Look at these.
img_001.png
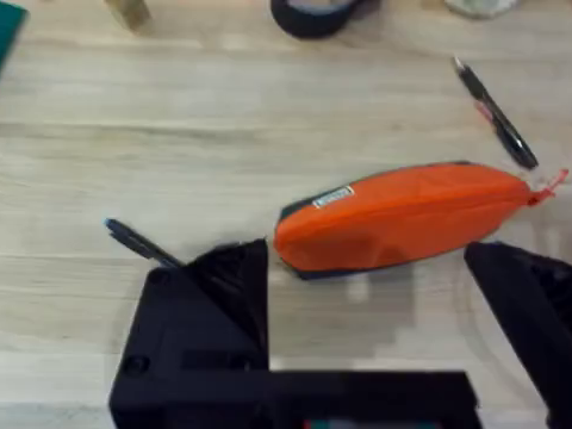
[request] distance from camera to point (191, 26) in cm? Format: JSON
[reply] {"answer_cm": 46.9}
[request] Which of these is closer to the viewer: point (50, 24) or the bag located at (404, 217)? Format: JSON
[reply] {"answer": "bag located at (404, 217)"}
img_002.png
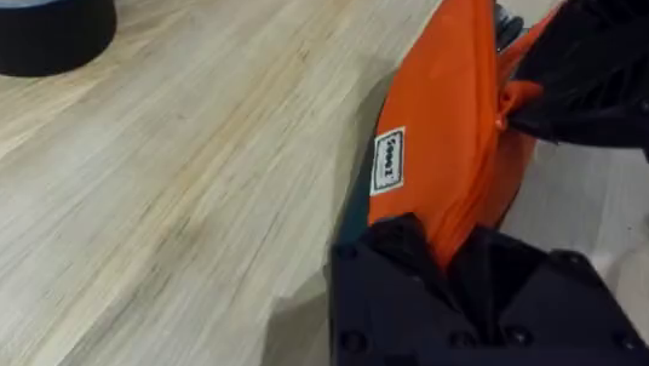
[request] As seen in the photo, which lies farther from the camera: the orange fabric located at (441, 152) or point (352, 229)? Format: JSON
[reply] {"answer": "point (352, 229)"}
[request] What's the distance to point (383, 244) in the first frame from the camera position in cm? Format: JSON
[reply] {"answer_cm": 38.1}
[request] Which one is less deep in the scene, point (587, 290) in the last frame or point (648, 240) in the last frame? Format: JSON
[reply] {"answer": "point (587, 290) in the last frame"}
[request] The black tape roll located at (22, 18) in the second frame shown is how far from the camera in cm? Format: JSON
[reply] {"answer_cm": 21.8}
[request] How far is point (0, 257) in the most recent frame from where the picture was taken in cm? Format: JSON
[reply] {"answer_cm": 20.1}
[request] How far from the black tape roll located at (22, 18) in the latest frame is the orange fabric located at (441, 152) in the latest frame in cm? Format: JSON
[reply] {"answer_cm": 21.2}
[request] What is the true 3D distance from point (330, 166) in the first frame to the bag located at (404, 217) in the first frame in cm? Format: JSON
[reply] {"answer_cm": 11.8}
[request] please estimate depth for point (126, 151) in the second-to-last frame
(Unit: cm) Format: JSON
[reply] {"answer_cm": 44.2}
